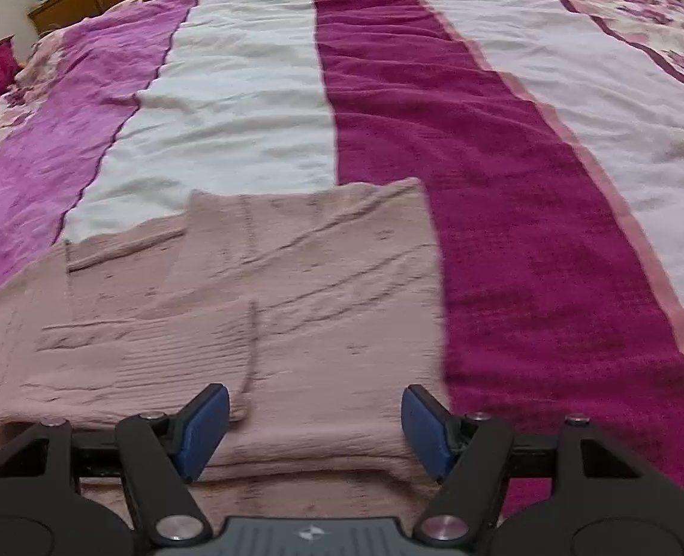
Find the depth of point 133,432.
I'd say 8.1 centimeters.
What's the distance to point 193,116 from the camera position?
I'd estimate 49.1 centimeters.
Of point 487,59 and point 322,391, which sits deeper in the scene?
Point 487,59 is the more distant one.
Could you figure out which of point 395,484 and point 217,117 is farther away?
It would be point 217,117.
distance camera point 671,226
Maybe 22.9 centimeters.
